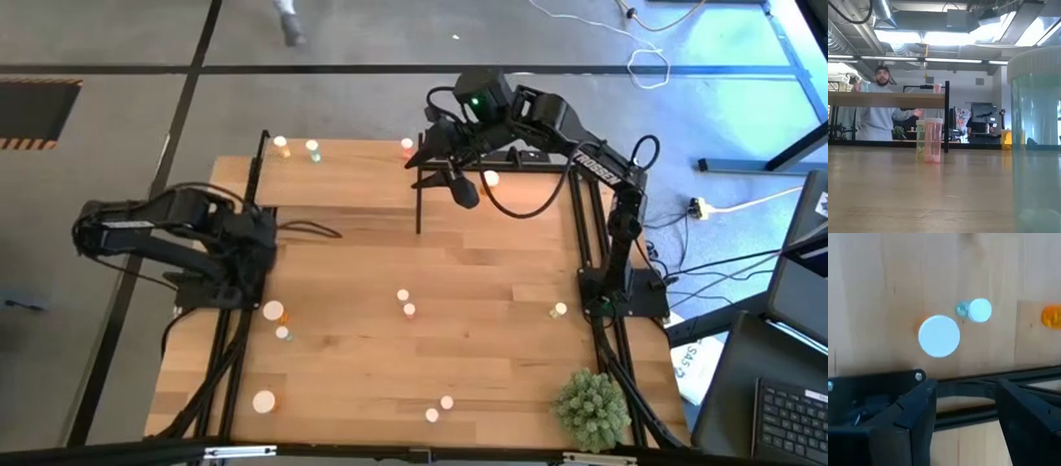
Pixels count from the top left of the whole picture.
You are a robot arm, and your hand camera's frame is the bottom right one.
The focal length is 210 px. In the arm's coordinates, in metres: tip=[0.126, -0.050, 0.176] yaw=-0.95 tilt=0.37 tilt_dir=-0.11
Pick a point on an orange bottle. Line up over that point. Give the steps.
Orange bottle: pixel (939, 335)
Spot straight below the gripper: (922, 356)
Error right in the picture ~ 0.010 m
Error up in the picture ~ 0.027 m
Picture right, in the arm's axes = (cos(yaw), sin(yaw)) = (cos(-0.95), sin(-0.95)) = (0.582, -0.813)
Picture up, in the arm's axes = (-sin(yaw), cos(yaw)) = (0.813, 0.582)
Move = error right * picture right + error up * picture up = 0.010 * (0.582, -0.813) + 0.027 * (0.813, 0.582) = (0.028, 0.008) m
New position = tip + move = (0.126, -0.050) + (0.028, 0.008) = (0.154, -0.042) m
Distance to move = sqrt(0.028**2 + 0.008**2) = 0.029 m
Lined up before the move (within 0.02 m)? 0.029 >= 0.02, so no
